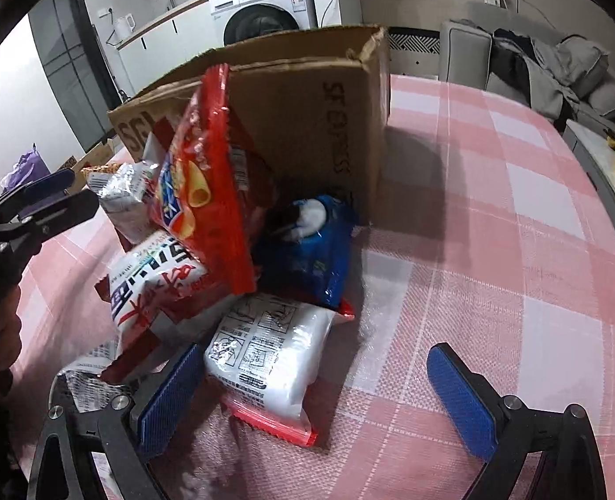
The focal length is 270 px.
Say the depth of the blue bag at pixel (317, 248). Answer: 13.7 cm
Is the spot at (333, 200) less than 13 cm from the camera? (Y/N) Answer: N
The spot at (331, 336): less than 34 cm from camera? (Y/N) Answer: Y
